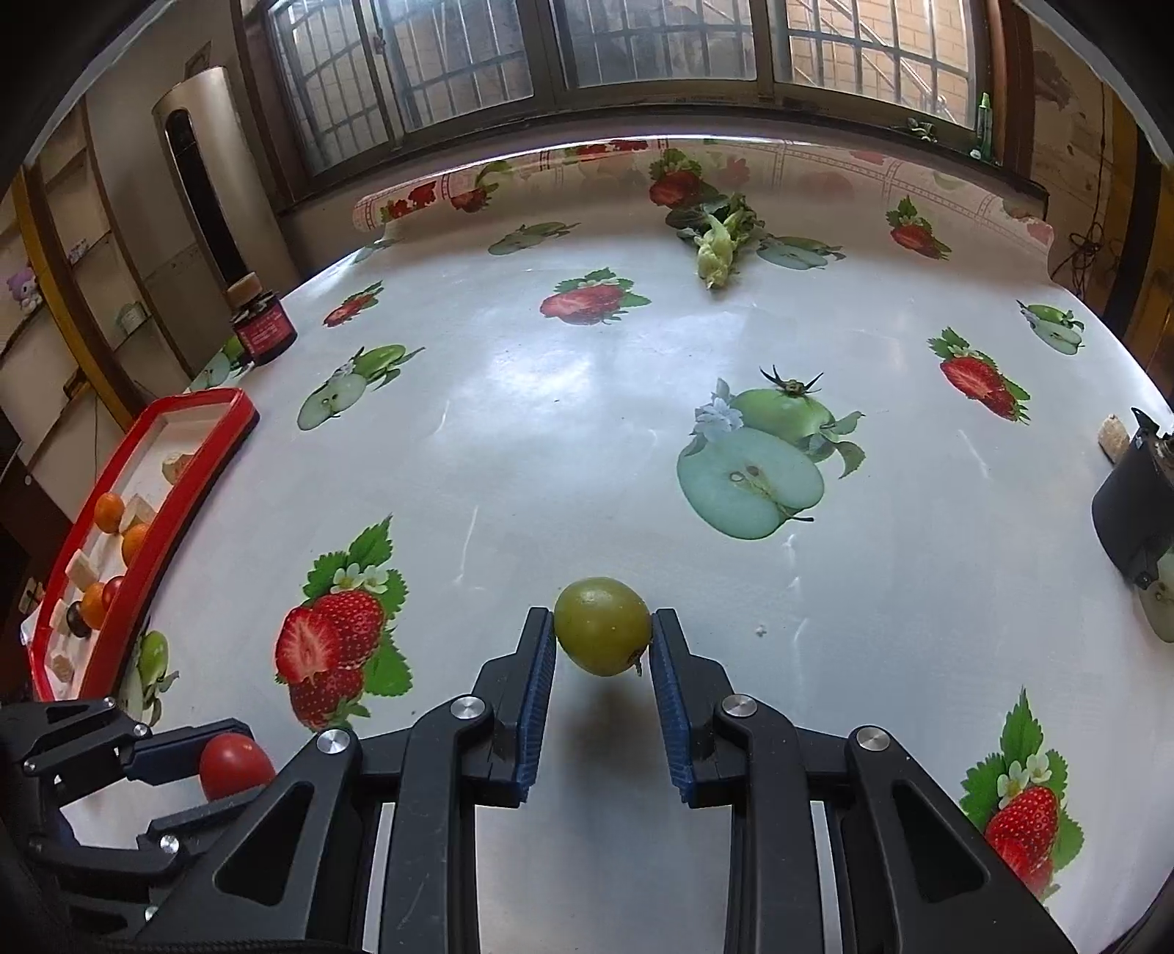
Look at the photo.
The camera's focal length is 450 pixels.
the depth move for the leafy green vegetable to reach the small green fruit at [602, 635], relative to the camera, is closer
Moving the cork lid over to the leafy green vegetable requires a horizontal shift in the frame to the right.
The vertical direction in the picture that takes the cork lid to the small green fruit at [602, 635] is down.
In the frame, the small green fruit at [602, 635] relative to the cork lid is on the right.
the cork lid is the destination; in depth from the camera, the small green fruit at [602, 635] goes farther
